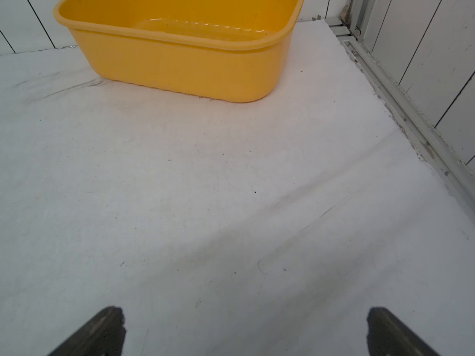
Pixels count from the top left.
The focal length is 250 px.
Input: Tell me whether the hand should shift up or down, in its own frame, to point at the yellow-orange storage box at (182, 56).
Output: Up
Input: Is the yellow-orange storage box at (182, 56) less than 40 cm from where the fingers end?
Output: Yes
